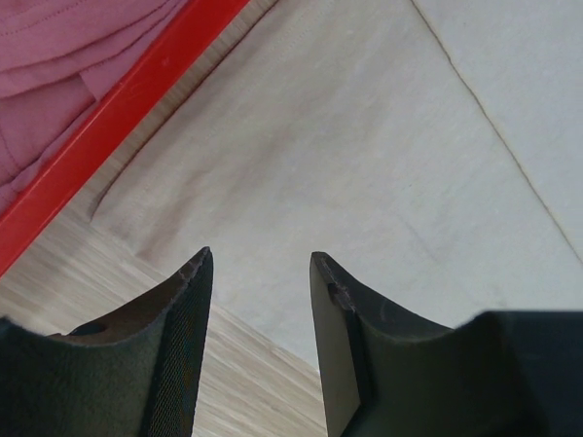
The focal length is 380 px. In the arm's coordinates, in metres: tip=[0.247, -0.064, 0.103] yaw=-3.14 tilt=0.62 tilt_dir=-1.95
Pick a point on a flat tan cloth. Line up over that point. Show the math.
Flat tan cloth: pixel (349, 154)
Where the gripper would land: (226, 199)
Gap right in the image: about 0.079 m
Gap up in the image: about 0.027 m
Image right, in the arm's axes = (cos(yaw), sin(yaw)) = (cos(-3.14), sin(-3.14)) = (-1.000, -0.002)
Image up, in the arm's axes = (-sin(yaw), cos(yaw)) = (0.002, -1.000)
Move = gap right * image right + gap up * image up = 0.079 * (-1.000, -0.002) + 0.027 * (0.002, -1.000) = (-0.079, -0.027) m
New position = tip + move = (0.247, -0.064) + (-0.079, -0.027) = (0.168, -0.091) m
Length of the move = sqrt((-0.079)^2 + (-0.027)^2) = 0.083 m
Lined up to begin with (within 0.02 m)? 0.083 >= 0.02, so no
